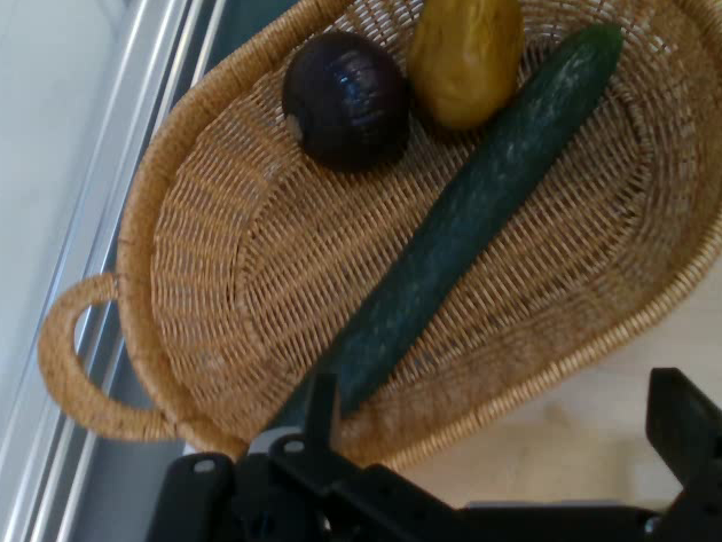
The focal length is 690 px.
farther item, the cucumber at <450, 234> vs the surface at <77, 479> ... surface at <77, 479>
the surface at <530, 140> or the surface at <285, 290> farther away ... surface at <285, 290>
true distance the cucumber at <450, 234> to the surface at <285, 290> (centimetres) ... 13.5
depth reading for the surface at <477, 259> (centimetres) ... 41.4
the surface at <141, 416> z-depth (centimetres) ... 38.6
